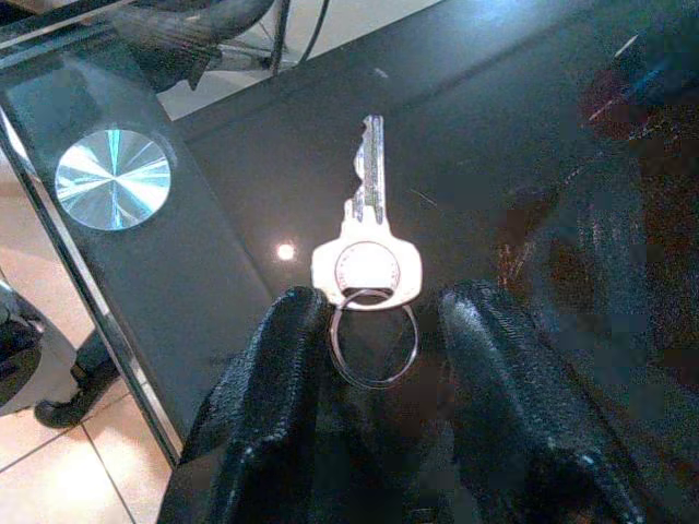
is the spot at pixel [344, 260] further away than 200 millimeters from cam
no
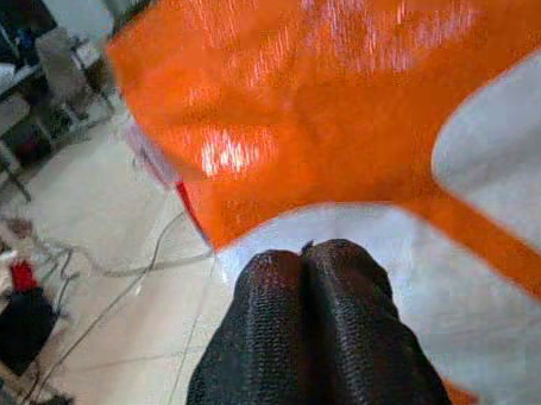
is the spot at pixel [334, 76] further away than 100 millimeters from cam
yes
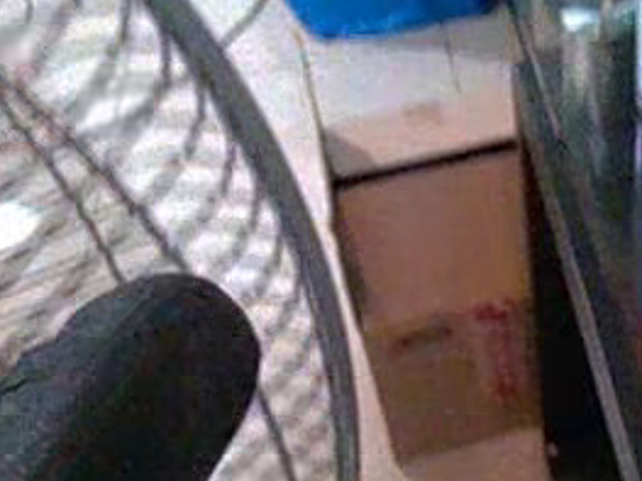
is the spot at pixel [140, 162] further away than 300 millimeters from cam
no
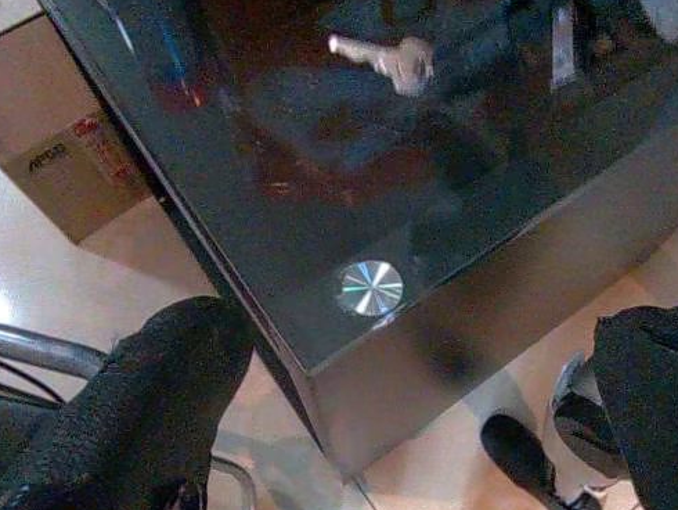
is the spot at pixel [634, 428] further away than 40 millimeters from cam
yes
